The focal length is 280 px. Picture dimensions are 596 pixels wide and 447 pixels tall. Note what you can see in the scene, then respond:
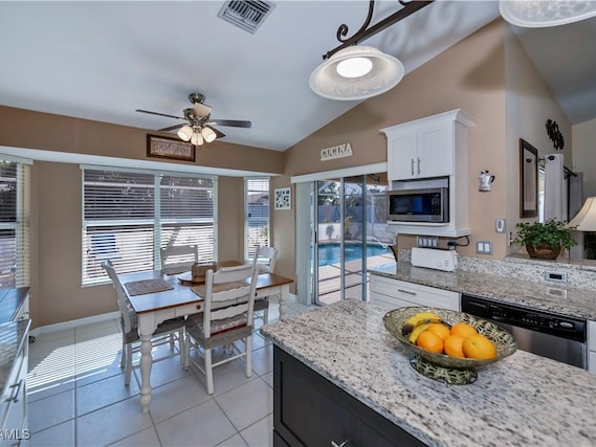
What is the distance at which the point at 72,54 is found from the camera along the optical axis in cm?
209

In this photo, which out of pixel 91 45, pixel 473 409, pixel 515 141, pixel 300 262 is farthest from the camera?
pixel 300 262

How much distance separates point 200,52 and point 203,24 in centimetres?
28

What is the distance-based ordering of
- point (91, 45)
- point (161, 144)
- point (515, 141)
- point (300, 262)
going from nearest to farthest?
1. point (91, 45)
2. point (515, 141)
3. point (161, 144)
4. point (300, 262)

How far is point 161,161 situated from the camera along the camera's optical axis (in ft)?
11.4

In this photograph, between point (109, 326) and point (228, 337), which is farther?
point (109, 326)

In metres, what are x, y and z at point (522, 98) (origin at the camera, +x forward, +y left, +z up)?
(2.65, -2.12, 1.18)

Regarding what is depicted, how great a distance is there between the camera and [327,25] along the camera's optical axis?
2203 millimetres

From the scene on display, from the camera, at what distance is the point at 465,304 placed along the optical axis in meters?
2.01

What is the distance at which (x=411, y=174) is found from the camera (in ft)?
8.78

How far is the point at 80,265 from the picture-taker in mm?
3575

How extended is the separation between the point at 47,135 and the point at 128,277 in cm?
166

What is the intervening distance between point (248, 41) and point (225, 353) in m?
2.91

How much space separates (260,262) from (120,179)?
94.1 inches

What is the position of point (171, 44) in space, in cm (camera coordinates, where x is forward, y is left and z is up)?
(214, 99, 140)

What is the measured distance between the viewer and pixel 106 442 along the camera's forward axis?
5.89ft

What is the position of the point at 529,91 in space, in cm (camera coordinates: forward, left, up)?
(281, -232, 133)

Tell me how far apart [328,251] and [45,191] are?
3.77 meters

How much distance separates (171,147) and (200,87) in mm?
1122

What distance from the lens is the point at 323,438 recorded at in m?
0.95

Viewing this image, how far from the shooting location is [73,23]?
186 centimetres

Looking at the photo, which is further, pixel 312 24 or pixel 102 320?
pixel 102 320

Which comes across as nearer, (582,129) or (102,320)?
(102,320)
